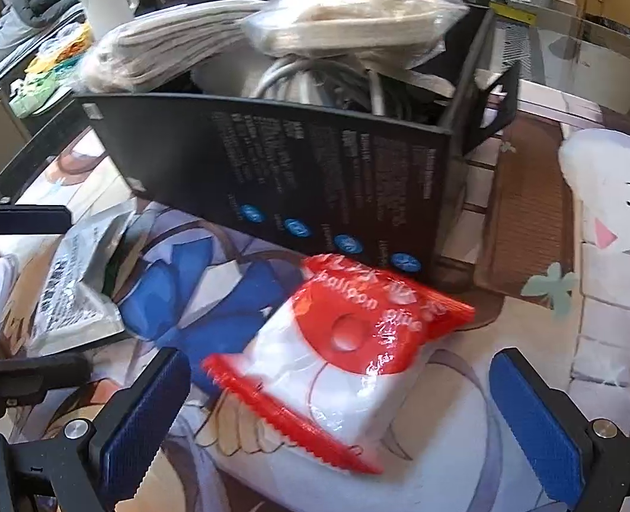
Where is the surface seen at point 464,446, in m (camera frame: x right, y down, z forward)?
(0.047, 0.062, 0.099)

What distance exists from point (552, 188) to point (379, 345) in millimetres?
127

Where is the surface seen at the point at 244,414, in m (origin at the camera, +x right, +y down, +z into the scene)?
(-0.025, 0.055, 0.118)

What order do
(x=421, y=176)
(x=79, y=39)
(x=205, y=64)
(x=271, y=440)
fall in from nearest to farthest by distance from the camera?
1. (x=421, y=176)
2. (x=271, y=440)
3. (x=205, y=64)
4. (x=79, y=39)

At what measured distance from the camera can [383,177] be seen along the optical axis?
9.5 cm

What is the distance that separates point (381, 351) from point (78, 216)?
0.673 ft

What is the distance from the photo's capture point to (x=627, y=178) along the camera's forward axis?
0.148 m

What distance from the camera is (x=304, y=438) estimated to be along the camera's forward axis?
0.095 metres

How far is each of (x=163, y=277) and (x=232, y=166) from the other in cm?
6.7

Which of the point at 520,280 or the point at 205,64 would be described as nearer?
the point at 520,280

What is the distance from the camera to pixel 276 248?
0.157 meters

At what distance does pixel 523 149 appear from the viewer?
0.171m

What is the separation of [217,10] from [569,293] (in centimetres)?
19.3

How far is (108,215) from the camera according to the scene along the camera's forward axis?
16.5 cm

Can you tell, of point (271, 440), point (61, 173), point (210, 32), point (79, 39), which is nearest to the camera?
point (271, 440)

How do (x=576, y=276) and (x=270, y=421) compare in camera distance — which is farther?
(x=576, y=276)

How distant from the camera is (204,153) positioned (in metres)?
0.126

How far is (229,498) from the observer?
0.100 m

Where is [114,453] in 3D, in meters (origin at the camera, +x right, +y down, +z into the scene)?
(-0.046, 0.044, 0.064)

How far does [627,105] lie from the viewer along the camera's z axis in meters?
0.195

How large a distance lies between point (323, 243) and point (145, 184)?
105 mm

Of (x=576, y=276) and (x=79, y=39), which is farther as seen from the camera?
(x=79, y=39)
